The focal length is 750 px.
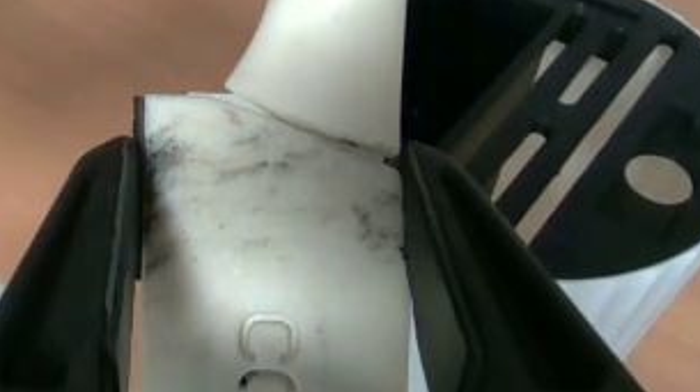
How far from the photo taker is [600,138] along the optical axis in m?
0.277

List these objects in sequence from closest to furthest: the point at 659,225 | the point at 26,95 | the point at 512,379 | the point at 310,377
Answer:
the point at 512,379 → the point at 310,377 → the point at 659,225 → the point at 26,95

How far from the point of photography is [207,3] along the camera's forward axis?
579mm

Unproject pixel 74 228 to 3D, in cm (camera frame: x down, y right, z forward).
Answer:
(0.5, -4.2, 11.0)

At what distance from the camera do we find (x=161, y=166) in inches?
5.45

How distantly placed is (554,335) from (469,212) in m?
0.026

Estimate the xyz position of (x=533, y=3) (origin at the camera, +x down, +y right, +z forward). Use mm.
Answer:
(-71, 66, 290)

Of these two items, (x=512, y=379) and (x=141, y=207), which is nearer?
(x=512, y=379)

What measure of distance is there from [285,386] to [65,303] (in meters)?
0.049

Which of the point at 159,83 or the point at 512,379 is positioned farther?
the point at 159,83

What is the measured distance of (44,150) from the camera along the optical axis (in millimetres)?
481

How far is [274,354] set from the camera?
0.134 metres

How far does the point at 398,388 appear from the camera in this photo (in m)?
0.138

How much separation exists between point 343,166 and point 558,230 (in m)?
0.131

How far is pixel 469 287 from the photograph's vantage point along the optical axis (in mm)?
107

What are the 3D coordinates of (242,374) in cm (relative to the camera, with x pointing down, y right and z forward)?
(3.2, -1.9, 13.2)

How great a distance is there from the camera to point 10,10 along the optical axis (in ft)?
1.895

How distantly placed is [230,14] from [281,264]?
1.527ft

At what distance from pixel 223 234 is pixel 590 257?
0.492 feet

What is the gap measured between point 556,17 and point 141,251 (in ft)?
0.684

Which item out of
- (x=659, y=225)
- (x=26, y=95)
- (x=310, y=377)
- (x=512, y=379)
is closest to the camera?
(x=512, y=379)

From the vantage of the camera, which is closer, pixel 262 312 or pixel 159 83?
pixel 262 312

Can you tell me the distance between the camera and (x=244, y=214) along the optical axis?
139 millimetres
